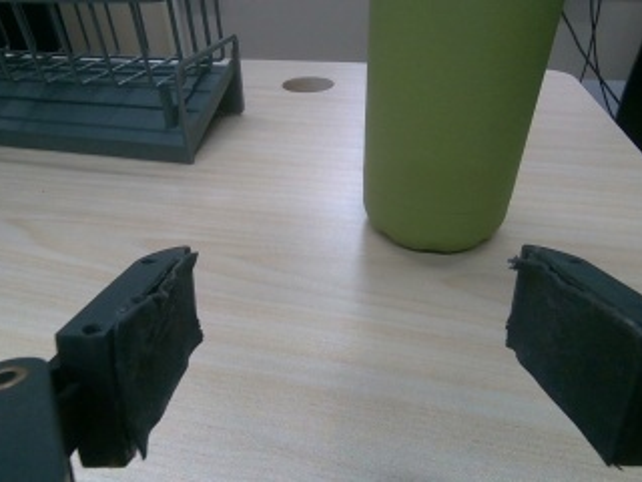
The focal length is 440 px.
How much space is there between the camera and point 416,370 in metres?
0.154

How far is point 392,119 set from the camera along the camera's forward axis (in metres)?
0.176

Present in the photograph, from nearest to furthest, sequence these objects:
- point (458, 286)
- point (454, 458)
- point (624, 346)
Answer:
point (624, 346), point (454, 458), point (458, 286)

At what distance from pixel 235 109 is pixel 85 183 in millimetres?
135

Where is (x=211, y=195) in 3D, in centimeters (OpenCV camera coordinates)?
(-6.3, -2.6, 25.2)

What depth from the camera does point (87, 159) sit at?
0.962ft

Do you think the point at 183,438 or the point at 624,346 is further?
the point at 183,438

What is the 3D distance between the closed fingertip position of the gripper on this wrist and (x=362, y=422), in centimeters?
5.7

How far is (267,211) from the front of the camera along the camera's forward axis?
0.237 metres

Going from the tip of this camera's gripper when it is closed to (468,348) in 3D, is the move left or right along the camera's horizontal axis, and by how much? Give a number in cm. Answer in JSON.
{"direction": "right", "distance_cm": 4.7}

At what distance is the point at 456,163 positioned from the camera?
0.176 meters

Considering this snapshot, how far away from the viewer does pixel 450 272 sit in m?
0.196

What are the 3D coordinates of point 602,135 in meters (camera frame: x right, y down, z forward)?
(0.201, -0.075, 0.313)

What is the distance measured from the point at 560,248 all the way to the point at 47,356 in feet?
0.739

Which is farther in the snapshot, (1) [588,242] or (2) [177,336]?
(1) [588,242]

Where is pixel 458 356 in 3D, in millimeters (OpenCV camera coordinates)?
(50, 42, 159)

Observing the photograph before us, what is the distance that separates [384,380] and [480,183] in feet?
0.296

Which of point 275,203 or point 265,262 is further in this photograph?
point 275,203

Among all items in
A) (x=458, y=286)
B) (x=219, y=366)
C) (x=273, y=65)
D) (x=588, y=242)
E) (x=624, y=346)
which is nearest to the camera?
(x=624, y=346)

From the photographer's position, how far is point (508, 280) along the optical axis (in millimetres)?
191

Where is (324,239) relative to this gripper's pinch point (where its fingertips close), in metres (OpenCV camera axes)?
(-0.006, -0.007, 0.104)

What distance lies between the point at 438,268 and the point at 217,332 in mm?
100

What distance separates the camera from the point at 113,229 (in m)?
0.226

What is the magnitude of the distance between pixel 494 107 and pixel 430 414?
0.367 feet

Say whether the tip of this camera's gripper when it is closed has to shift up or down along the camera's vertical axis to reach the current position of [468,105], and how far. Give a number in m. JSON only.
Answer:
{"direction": "up", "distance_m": 0.057}

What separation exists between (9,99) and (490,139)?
0.347m

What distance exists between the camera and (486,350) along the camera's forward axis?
0.161 meters
